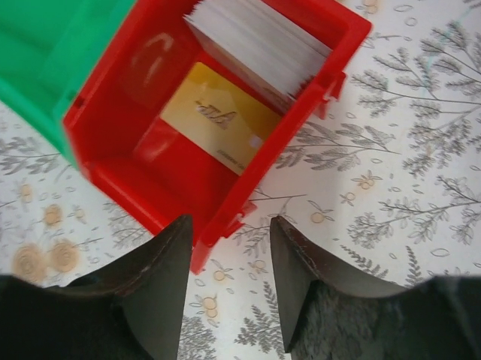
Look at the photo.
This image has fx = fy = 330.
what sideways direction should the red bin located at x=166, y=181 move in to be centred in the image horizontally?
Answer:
right
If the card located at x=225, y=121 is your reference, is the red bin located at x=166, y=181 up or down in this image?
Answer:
down
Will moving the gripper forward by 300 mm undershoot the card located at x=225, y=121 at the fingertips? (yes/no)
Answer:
No.
